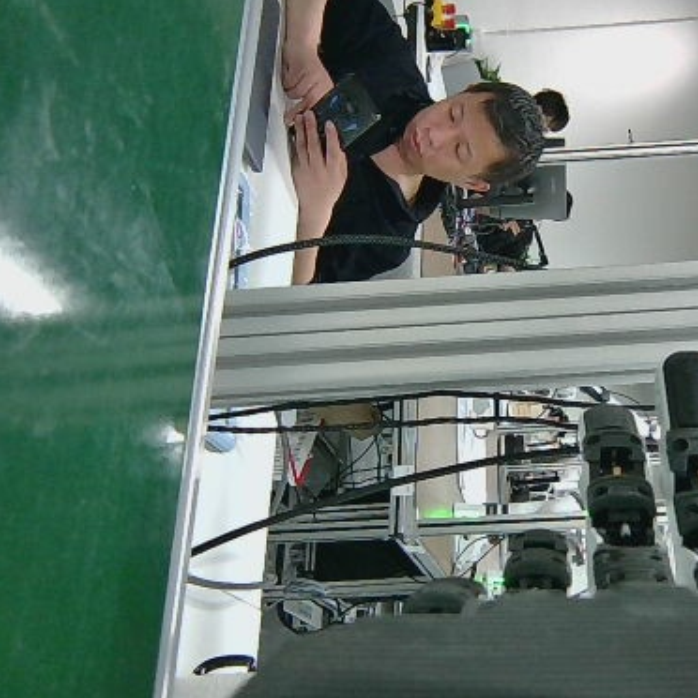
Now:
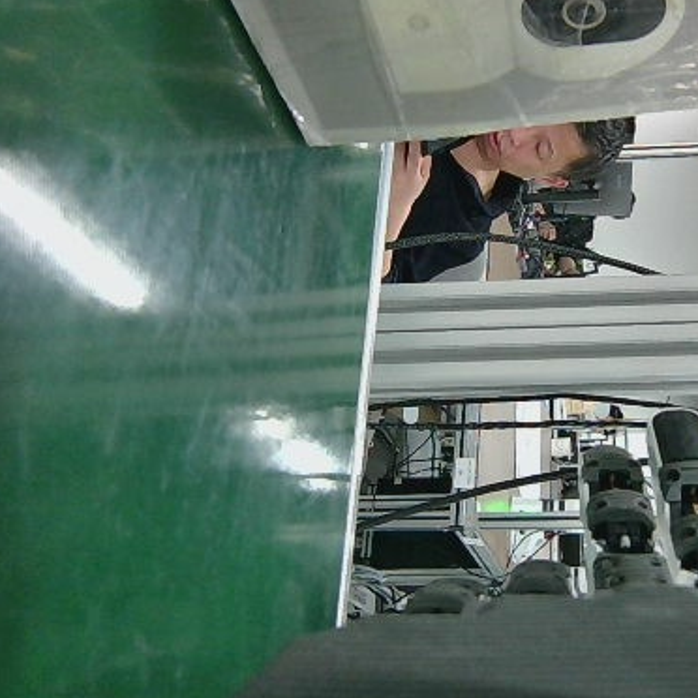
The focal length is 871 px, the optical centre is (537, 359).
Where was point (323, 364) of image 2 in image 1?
[140, 369]
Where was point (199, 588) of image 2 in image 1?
out of view
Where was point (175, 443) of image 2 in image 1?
out of view
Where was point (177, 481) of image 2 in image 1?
out of view
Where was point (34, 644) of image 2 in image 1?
out of view
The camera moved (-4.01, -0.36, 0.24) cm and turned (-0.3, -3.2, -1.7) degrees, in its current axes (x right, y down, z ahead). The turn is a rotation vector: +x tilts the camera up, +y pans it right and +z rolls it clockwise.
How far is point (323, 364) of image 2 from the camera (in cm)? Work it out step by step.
Same point in image 1: (140, 369)
Lens distortion: small
Corrected for the turn = (140, 369) rotated by (0.3, 3.2, 1.7) degrees = (197, 353)
Disparity in x = 197 - 323 = -126 px
Pixels from centre = 197 - 537 = -340 px
Depth = (focal length × move right - pixels from centre × move ahead) / disparity = (871 × (-4.01) - (-340) × 0.24) / (-126) = (-3492.71 - (-81.6)) / (-126) = -3411.11 / (-126) = 27.1 cm
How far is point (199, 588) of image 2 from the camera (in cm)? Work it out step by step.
Same point in image 1: out of view, so can't triangulate
Depth by eye ≈ 18.4 cm
